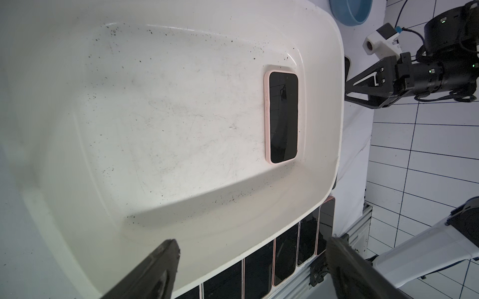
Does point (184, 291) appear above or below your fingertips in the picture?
below
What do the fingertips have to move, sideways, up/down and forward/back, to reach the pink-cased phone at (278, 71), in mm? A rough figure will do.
54 to the right, 71 up, 240 forward
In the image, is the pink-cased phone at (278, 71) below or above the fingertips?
above
